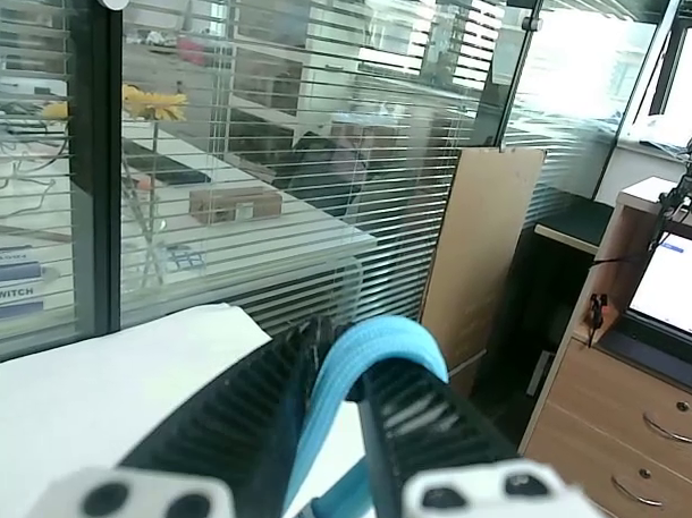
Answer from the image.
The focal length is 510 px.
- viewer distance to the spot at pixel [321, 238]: 101.5 centimetres
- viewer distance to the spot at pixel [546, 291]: 199.6 centimetres
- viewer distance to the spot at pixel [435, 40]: 100.3 centimetres
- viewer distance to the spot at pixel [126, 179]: 68.6 centimetres
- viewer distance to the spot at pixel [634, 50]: 176.4 centimetres
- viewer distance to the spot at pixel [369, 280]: 117.8 centimetres
